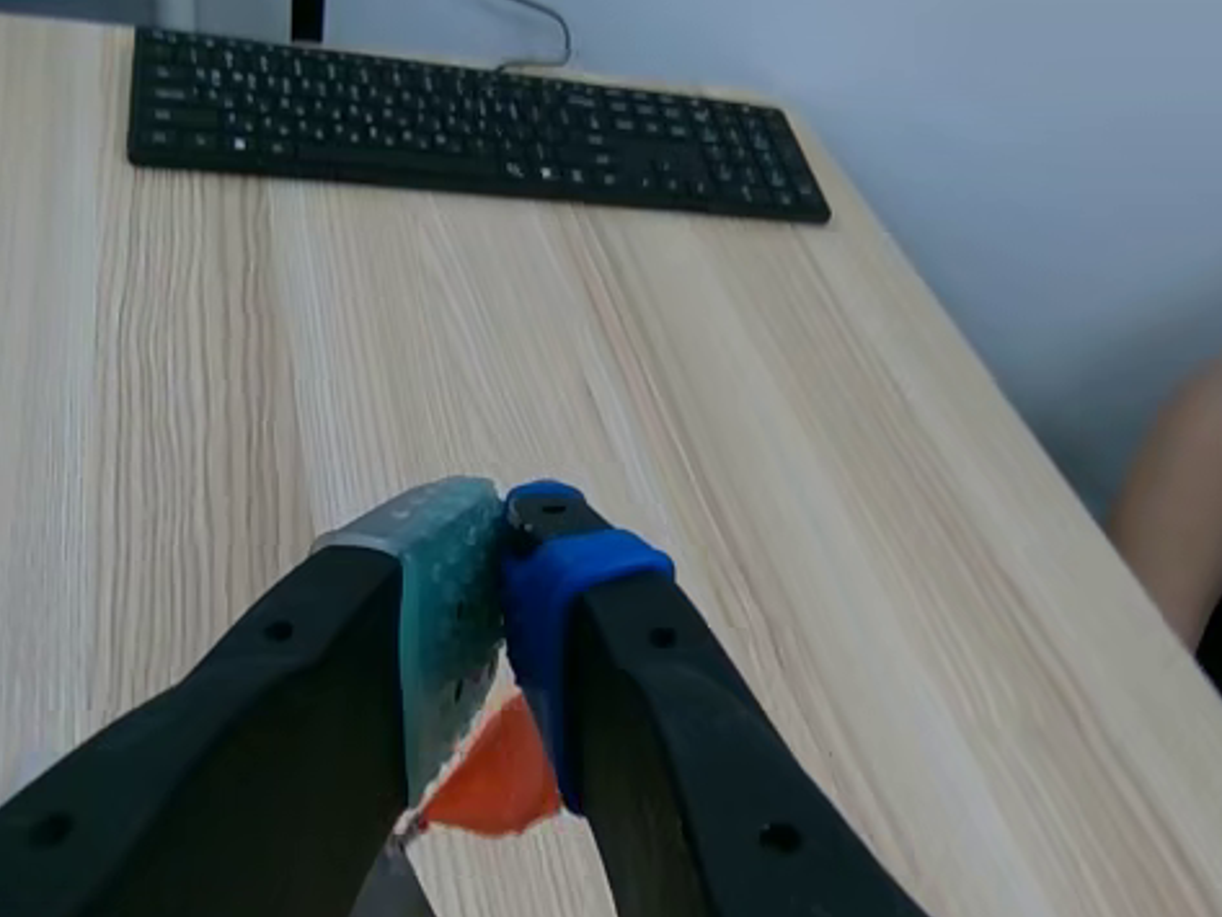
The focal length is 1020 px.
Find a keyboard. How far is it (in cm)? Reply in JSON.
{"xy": [218, 104], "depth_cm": 54.4}
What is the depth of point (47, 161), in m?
0.50
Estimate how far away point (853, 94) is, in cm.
72.1
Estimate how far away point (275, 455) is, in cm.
41.9
